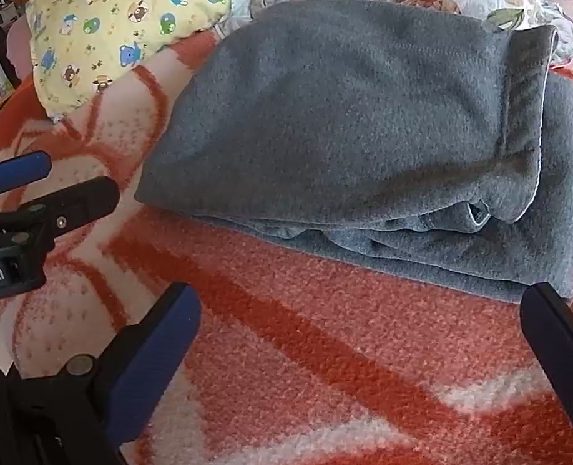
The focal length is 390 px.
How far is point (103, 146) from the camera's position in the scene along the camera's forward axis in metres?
0.424

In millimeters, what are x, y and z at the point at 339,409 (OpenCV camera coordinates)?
(24, 95, 188)

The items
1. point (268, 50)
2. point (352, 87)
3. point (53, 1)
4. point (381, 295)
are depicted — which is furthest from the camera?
point (53, 1)

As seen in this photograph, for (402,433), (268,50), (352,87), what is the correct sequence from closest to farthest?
(402,433)
(352,87)
(268,50)

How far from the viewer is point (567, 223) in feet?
0.519

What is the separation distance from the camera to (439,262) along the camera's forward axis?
19.0cm

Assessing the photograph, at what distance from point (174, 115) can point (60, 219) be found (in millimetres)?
170

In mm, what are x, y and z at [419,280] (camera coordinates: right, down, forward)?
(75, 29, 210)

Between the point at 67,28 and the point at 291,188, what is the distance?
0.449 metres

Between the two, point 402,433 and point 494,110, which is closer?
point 402,433

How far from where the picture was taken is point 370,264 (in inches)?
8.81

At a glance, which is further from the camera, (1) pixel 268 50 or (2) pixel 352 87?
(1) pixel 268 50

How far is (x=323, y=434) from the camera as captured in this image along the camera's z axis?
7.19 inches

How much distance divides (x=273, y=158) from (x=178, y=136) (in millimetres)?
91

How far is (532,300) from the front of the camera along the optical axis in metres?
0.095

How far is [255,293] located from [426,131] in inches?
5.72

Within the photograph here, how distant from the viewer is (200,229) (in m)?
0.289

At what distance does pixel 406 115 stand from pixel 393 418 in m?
0.177

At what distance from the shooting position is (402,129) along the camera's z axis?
0.216 m

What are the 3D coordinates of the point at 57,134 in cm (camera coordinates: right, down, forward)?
(-32.4, -11.8, 45.4)

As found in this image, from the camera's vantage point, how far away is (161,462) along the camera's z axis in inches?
7.68

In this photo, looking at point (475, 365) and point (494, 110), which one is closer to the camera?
point (475, 365)

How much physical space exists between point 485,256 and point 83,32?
1.755ft
